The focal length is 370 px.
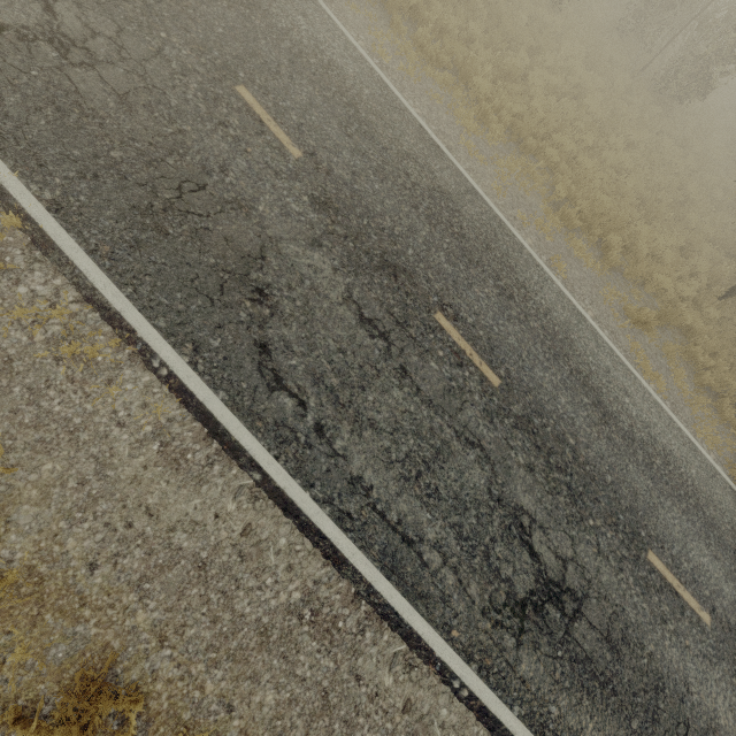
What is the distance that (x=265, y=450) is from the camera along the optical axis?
4531mm

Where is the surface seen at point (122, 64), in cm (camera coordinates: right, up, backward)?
(-354, 437, -531)

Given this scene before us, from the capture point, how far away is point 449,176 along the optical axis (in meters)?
7.86

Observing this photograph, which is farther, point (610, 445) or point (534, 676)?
point (610, 445)

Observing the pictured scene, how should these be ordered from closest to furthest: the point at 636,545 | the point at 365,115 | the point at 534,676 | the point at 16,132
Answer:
the point at 16,132 → the point at 534,676 → the point at 636,545 → the point at 365,115

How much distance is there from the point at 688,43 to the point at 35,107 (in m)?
20.2

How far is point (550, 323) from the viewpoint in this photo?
762cm

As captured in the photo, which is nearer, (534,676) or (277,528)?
(277,528)

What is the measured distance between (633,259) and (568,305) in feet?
14.2

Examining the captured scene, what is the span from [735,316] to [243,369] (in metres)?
15.6

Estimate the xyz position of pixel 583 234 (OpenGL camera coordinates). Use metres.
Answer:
(5.78, 3.59, -9.87)

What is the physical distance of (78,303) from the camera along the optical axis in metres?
4.30

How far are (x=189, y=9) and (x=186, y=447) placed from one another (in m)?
7.23

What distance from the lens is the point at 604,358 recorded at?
319 inches

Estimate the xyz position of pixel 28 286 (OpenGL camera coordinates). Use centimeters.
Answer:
(-385, 92, -417)

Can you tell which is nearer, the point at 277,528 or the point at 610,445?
the point at 277,528

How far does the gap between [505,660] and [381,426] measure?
11.5 ft

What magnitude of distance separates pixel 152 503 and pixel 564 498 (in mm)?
6075

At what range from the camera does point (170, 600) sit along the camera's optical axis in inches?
150

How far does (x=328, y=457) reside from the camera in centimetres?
480

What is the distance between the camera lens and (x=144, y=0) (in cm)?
583

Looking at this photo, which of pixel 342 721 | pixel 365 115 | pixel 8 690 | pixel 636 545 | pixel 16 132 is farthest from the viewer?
pixel 365 115

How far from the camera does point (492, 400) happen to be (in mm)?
6195
